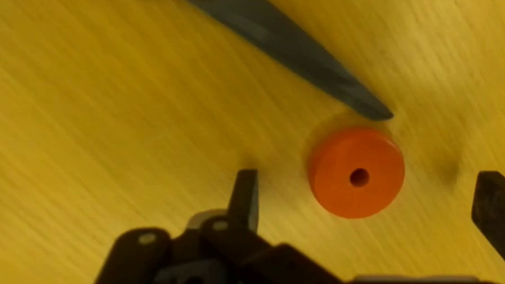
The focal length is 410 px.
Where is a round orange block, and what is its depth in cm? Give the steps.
Location: (357, 170)
Endpoints: (311, 188), (402, 157)
Size in pixels = sqrt((402 - 311)^2 + (188 - 157)^2) = 96 px
Physical size: about 3.7 cm
Distance from the camera = focal length * physical size / size in pixels = 410 * 3.7 / 96 = 15.8 cm
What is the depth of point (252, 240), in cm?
10.7
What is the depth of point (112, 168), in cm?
15.7
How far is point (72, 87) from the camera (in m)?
0.144
